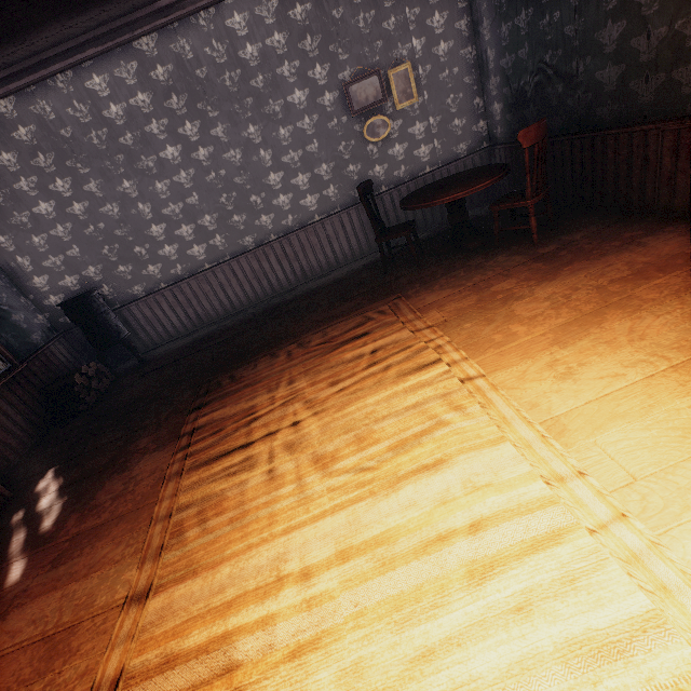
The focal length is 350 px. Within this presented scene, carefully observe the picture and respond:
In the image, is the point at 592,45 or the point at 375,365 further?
the point at 592,45

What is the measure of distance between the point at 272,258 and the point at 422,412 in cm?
437

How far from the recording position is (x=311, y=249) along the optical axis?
19.4 ft

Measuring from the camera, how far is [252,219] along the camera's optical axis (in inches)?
219

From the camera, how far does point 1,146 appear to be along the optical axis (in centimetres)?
462

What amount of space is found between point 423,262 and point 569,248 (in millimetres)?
1724

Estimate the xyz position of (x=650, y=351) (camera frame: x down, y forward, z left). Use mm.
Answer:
(37, 2152, -1900)

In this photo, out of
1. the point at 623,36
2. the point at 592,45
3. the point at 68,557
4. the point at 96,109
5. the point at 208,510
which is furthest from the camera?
the point at 96,109

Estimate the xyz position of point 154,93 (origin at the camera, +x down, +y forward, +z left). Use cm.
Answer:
(-341, 468, 258)

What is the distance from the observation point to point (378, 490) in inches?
77.7

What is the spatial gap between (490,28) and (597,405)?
541 cm

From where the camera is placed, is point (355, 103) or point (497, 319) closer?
point (497, 319)

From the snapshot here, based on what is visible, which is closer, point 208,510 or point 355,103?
point 208,510

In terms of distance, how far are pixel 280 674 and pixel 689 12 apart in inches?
202

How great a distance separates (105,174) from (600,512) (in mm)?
6547

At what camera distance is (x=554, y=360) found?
7.84ft

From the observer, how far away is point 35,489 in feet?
11.5

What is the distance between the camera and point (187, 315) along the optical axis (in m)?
6.00

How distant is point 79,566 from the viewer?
240 cm

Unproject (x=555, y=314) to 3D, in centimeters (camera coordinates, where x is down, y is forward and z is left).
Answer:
(-25, 280, -170)

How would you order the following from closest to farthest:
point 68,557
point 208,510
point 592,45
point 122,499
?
point 208,510, point 68,557, point 122,499, point 592,45

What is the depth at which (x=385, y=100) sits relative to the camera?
517 cm

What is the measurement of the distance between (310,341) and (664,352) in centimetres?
297
